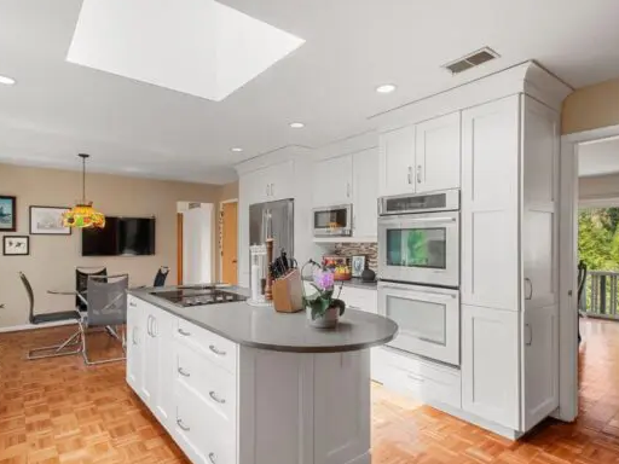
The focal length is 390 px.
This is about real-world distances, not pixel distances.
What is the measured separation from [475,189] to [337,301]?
1.43m

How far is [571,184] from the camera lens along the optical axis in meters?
2.84

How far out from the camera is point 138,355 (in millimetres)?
2986

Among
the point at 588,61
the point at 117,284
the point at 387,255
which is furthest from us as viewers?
the point at 117,284

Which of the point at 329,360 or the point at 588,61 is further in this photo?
the point at 588,61

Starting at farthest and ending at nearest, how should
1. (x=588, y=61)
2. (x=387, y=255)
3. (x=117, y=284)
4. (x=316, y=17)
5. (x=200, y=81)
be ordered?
(x=117, y=284) → (x=387, y=255) → (x=200, y=81) → (x=588, y=61) → (x=316, y=17)

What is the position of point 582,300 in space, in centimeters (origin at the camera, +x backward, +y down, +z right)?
(-684, 116, 461)

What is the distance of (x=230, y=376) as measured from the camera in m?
1.73

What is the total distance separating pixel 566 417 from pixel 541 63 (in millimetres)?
2394

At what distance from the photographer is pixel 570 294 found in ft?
9.45

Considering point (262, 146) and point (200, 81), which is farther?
point (262, 146)

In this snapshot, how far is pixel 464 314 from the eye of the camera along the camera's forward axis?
2.77 metres

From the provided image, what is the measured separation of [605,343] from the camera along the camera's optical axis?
5102 millimetres

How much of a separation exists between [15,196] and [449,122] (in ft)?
19.0

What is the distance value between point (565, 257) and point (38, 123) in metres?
4.44

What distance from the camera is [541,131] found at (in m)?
2.65

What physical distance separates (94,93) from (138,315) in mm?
1658

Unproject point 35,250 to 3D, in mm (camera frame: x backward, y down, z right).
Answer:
(-5585, 272, -3978)

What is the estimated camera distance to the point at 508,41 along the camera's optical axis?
81.8 inches

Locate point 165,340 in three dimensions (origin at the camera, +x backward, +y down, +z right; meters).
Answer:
(-2.50, 0.69, -0.93)

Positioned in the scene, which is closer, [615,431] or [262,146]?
[615,431]

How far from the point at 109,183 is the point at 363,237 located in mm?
4494

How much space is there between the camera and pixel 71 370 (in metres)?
3.76
